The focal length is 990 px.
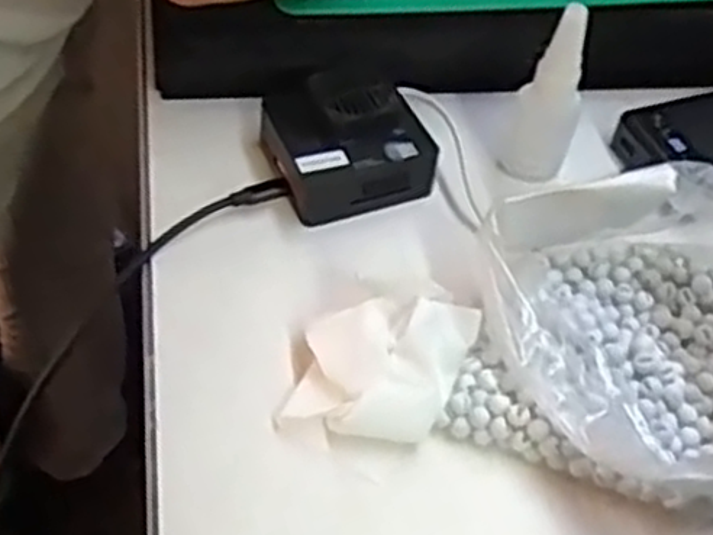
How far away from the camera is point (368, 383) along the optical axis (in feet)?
1.401

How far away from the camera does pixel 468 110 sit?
582 millimetres

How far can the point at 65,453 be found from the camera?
1.192 meters

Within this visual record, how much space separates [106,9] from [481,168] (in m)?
0.457

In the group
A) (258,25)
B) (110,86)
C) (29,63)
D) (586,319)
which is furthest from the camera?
(110,86)

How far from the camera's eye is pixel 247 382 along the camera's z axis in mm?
453

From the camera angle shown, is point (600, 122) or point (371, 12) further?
point (600, 122)

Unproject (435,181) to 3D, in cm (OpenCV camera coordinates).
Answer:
(4.3, -4.6, 53.5)

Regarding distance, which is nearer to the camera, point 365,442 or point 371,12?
point 365,442

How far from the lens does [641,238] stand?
501 mm

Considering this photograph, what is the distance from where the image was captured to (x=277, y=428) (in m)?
0.440

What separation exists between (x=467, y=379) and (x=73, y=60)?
0.608m

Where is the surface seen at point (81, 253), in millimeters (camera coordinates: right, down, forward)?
(-287, -15, 1038)

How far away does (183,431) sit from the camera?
0.435 metres

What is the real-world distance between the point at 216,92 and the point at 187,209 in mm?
93

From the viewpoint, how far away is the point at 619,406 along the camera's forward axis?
428 millimetres

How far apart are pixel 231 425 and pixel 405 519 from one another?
0.280 ft

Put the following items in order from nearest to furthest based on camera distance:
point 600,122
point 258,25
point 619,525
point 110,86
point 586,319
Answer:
1. point 619,525
2. point 586,319
3. point 258,25
4. point 600,122
5. point 110,86

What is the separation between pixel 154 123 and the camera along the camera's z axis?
55.4 centimetres

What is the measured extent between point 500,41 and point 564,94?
0.222ft

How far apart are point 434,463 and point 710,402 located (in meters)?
0.129

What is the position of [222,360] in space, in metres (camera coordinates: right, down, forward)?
(-0.062, 0.042, 0.460)

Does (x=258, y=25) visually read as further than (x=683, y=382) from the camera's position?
Yes
